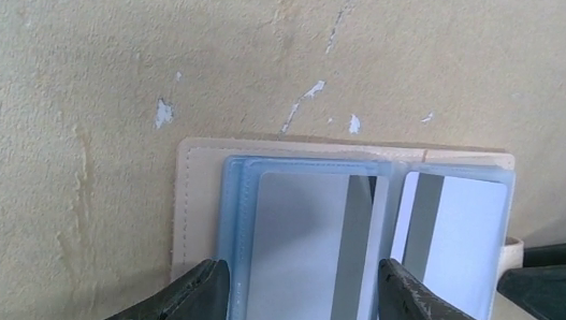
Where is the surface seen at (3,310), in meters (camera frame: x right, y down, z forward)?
(-0.081, 0.044, 0.138)

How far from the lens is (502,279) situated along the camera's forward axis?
20.5 cm

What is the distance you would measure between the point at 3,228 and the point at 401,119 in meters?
0.14

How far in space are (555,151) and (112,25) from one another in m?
0.22

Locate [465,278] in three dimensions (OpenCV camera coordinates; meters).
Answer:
(0.083, 0.054, 0.200)

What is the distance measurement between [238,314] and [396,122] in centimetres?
9.6

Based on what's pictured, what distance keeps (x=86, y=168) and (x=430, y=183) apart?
0.13 metres

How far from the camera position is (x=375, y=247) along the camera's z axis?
0.18m

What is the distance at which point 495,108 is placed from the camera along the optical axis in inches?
8.18

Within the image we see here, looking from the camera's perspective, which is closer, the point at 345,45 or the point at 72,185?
the point at 72,185

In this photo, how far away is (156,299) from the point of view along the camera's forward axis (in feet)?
0.34

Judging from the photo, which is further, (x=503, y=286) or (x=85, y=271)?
(x=503, y=286)

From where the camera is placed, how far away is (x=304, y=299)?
17.0 cm

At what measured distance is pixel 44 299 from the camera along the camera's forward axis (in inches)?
5.59

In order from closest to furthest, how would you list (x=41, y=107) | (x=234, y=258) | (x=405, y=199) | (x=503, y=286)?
(x=41, y=107) < (x=234, y=258) < (x=405, y=199) < (x=503, y=286)

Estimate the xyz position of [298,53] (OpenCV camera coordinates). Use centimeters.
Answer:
(0.6, -3.7, 16.4)

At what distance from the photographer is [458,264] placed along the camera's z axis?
197mm

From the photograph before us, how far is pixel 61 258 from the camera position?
14.2 cm

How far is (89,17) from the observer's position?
0.14 m

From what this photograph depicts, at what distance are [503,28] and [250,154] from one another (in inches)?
5.12

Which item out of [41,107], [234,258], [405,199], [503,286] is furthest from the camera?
[503,286]

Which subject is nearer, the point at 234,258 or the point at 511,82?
the point at 234,258
